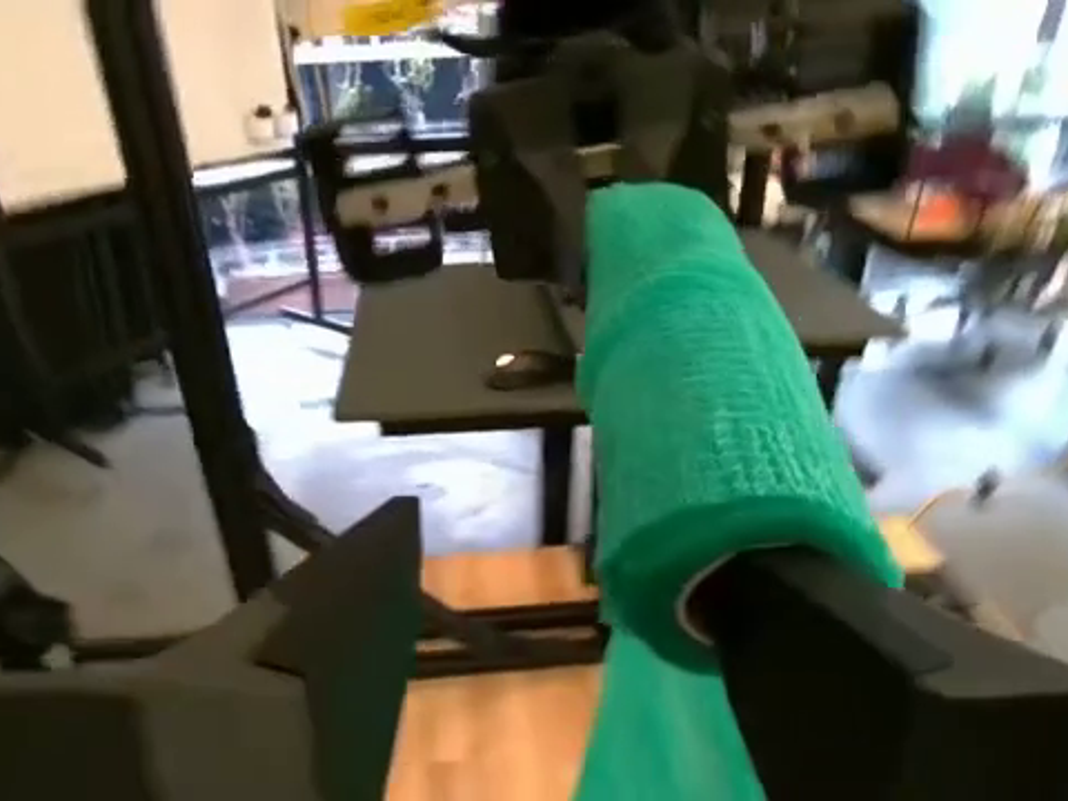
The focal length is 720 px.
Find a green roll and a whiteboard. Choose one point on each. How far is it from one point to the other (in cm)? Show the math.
Green roll: pixel (728, 479), depth ~ 8.6 cm
Whiteboard: pixel (21, 43), depth ~ 219.2 cm
Gap across the image ~ 186.2 cm
Depth gap = 219.2 - 8.6 = 210.6 cm
Straight-line distance = sqrt(gap across the image**2 + depth gap**2) = sqrt(186.2**2 + 210.6**2) = 281.1 cm
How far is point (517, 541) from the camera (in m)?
2.099
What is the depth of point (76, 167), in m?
2.420
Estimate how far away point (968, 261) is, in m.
2.016
